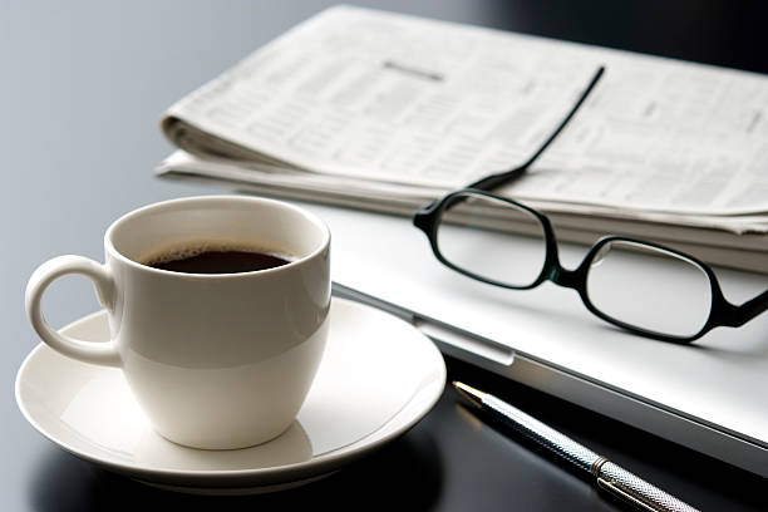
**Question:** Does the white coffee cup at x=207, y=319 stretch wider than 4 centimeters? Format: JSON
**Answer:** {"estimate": true}

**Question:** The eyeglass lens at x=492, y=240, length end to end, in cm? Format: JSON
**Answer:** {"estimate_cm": 5.1}

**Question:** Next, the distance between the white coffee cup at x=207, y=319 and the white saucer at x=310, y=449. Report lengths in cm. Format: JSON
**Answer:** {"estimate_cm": 6.3}

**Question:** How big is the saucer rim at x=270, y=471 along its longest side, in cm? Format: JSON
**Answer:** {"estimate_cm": 12.8}

